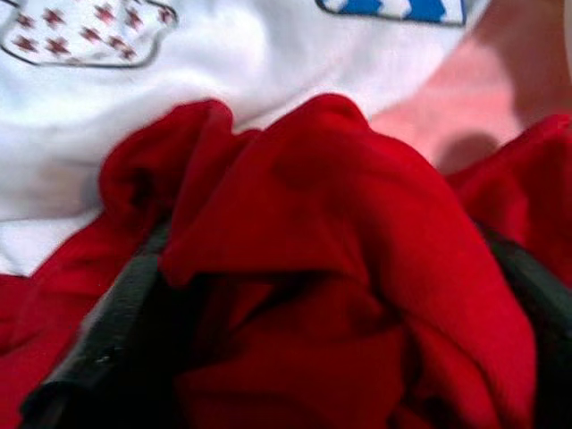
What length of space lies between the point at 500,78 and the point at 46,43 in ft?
0.410

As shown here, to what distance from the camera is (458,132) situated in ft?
0.354

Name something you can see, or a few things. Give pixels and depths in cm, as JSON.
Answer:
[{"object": "red garment", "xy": [340, 232], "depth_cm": 5.9}]

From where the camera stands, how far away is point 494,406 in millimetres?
53

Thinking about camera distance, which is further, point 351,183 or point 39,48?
point 39,48

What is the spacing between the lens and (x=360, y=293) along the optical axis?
0.058m

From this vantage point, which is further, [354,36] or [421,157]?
[354,36]

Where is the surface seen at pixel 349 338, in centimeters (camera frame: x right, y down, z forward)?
(1.0, 2.0, 5.7)

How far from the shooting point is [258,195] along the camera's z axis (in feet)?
0.199

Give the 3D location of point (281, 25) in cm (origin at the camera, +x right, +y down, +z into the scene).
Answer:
(-0.1, -4.7, 9.1)

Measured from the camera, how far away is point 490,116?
0.356 ft

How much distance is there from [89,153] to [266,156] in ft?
0.181

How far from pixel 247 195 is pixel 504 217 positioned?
0.216 feet

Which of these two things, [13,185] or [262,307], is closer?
[262,307]

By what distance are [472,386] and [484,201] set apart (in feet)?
0.173

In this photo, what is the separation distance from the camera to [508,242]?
0.076 m

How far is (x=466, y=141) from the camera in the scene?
10.8cm

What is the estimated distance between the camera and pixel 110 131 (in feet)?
0.297
